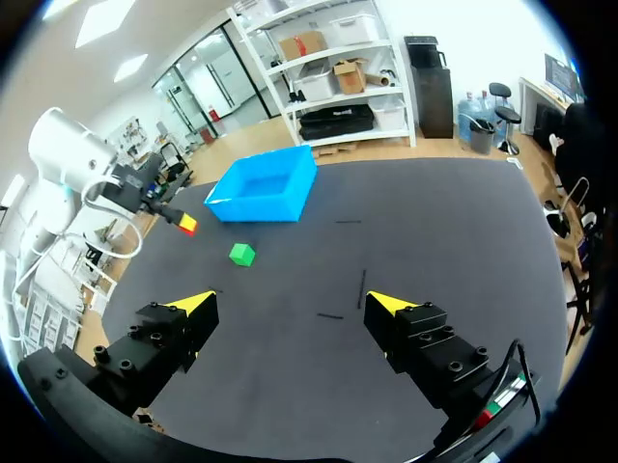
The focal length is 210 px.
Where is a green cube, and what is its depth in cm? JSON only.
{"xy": [242, 253], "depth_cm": 35.2}
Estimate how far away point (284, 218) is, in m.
0.393
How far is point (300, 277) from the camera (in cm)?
31.0
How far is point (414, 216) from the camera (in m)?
0.298
